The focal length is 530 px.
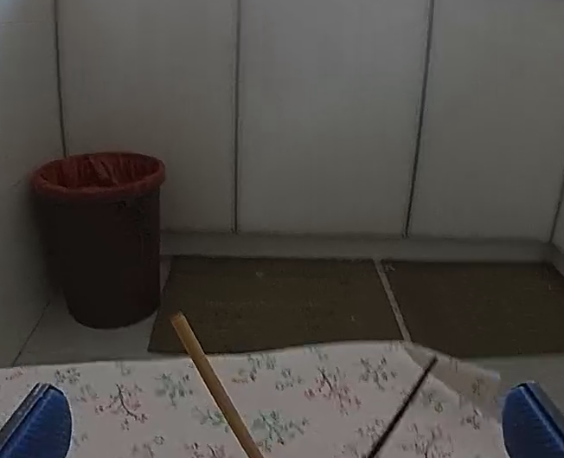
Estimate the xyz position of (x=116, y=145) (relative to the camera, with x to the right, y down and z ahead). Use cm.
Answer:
(-37.0, -18.7, 114.7)

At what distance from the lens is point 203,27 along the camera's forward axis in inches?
41.11

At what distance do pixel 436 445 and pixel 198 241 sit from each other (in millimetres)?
904

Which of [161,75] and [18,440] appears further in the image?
[161,75]

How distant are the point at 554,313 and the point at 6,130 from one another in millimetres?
1209

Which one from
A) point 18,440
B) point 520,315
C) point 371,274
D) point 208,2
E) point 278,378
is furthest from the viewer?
point 371,274

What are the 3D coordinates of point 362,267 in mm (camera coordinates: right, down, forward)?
(195, 91, 1278)

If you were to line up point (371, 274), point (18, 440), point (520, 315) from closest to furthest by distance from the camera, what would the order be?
point (18, 440) < point (520, 315) < point (371, 274)

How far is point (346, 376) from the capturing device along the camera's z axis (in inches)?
20.44

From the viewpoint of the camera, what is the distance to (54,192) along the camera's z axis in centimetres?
88.3

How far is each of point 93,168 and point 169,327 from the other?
372 millimetres

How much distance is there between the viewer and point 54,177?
39.69 inches

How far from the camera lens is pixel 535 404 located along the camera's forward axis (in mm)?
91

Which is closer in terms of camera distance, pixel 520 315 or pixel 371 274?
pixel 520 315

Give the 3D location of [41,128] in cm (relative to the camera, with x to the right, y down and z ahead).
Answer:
(-49.7, -20.9, 101.2)

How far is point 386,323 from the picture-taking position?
1.07 m

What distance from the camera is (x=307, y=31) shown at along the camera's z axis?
1053mm

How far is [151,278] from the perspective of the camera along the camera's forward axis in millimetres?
1050

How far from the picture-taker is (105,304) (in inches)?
39.48

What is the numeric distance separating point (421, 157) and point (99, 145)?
0.73 metres

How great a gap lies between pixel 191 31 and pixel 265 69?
0.18m

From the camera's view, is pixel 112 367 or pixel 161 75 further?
pixel 161 75

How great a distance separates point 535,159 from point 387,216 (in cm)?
39.4
